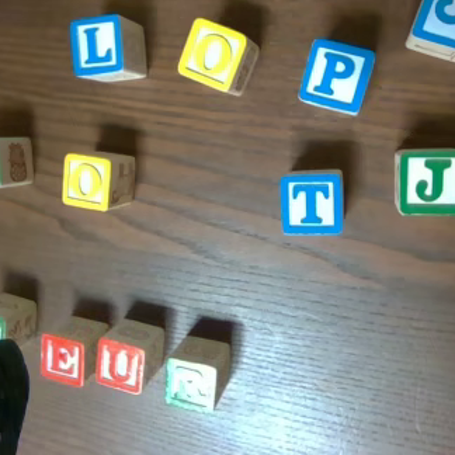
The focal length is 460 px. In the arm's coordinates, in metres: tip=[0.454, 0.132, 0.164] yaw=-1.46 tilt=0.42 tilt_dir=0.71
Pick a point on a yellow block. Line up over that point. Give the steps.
Yellow block: pixel (86, 169)
Going straight down, the gripper lands at: (317, 236)
Offset right in the picture ≈ -0.127 m
Offset up in the picture ≈ 0.037 m
Picture right, in the arm's axes = (cos(yaw), sin(yaw)) = (cos(-1.46), sin(-1.46)) = (0.111, -0.994)
Picture up, in the arm's axes = (-sin(yaw), cos(yaw)) = (0.994, 0.111)
Move = offset right × picture right + offset up × picture up = -0.127 × (0.111, -0.994) + 0.037 × (0.994, 0.111) = (0.023, 0.130) m
Goal = tip + move = (0.454, 0.132) + (0.023, 0.130) = (0.477, 0.262) m
Distance to move = √(0.023² + 0.130²) = 0.132 m
Already lined up (within 0.02 m)? 0.132 ≥ 0.02, so no
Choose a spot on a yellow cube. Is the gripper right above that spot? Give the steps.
Yellow cube: pixel (221, 55)
Going straight down, the gripper lands at: (317, 236)
Offset right in the picture ≈ -0.047 m
Offset up in the picture ≈ 0.096 m
Picture right, in the arm's axes = (cos(yaw), sin(yaw)) = (cos(-1.46), sin(-1.46)) = (0.111, -0.994)
Picture up, in the arm's axes = (-sin(yaw), cos(yaw)) = (0.994, 0.111)
Move = offset right × picture right + offset up × picture up = -0.047 × (0.111, -0.994) + 0.096 × (0.994, 0.111) = (0.090, 0.057) m
Goal = tip + move = (0.454, 0.132) + (0.090, 0.057) = (0.544, 0.189) m
Distance to move = √(0.090² + 0.057²) = 0.107 m
Lined up (within 0.02 m)? 0.107 ≥ 0.02, so no
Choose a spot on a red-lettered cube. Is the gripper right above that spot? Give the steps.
Red-lettered cube: pixel (70, 343)
Going straight down, the gripper lands at: (317, 236)
Offset right in the picture ≈ -0.144 m
Offset up in the picture ≈ -0.068 m
Picture right, in the arm's axes = (cos(yaw), sin(yaw)) = (cos(-1.46), sin(-1.46)) = (0.111, -0.994)
Picture up, in the arm's axes = (-sin(yaw), cos(yaw)) = (0.994, 0.111)
Move = offset right × picture right + offset up × picture up = -0.144 × (0.111, -0.994) + (-0.068) × (0.994, 0.111) = (-0.084, 0.136) m
Goal = tip + move = (0.454, 0.132) + (-0.084, 0.136) = (0.370, 0.268) m
Distance to move = √((-0.084)² + 0.136²) = 0.160 m
Lined up (within 0.02 m)? 0.160 ≥ 0.02, so no
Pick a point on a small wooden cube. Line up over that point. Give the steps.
Small wooden cube: pixel (2, 319)
Going straight down, the gripper lands at: (317, 236)
Offset right in the picture ≈ -0.195 m
Offset up in the picture ≈ -0.059 m
Picture right, in the arm's axes = (cos(yaw), sin(yaw)) = (cos(-1.46), sin(-1.46)) = (0.111, -0.994)
Picture up, in the arm's axes = (-sin(yaw), cos(yaw)) = (0.994, 0.111)
Move = offset right × picture right + offset up × picture up = -0.195 × (0.111, -0.994) + (-0.059) × (0.994, 0.111) = (-0.080, 0.187) m
Goal = tip + move = (0.454, 0.132) + (-0.080, 0.187) = (0.374, 0.319) m
Distance to move = √((-0.080)² + 0.187²) = 0.203 m
Already lined up (within 0.02 m)? 0.203 ≥ 0.02, so no
